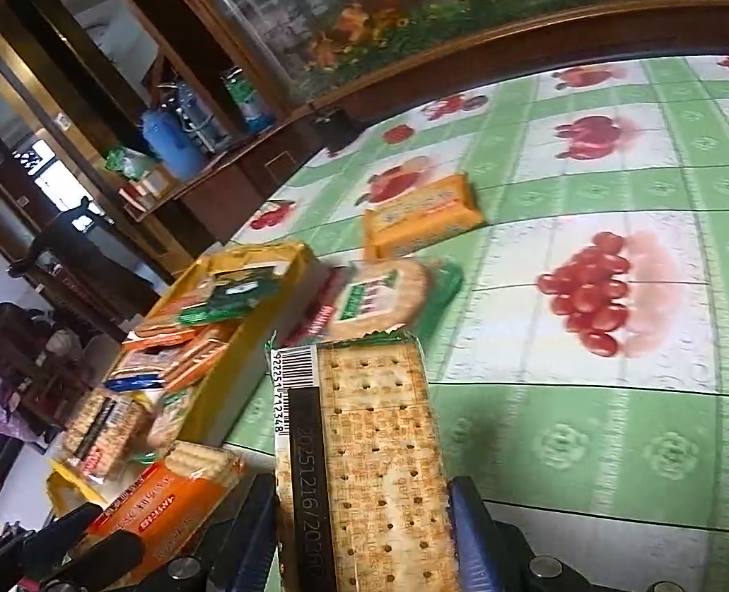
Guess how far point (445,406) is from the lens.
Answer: 20.6 centimetres.
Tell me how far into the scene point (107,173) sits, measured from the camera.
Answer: 187.4 centimetres.
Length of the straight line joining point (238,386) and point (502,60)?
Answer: 116.4 centimetres.
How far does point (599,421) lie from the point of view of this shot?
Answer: 15.6 centimetres.
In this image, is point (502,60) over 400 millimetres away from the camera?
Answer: Yes.
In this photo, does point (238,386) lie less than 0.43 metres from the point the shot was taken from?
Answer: Yes.
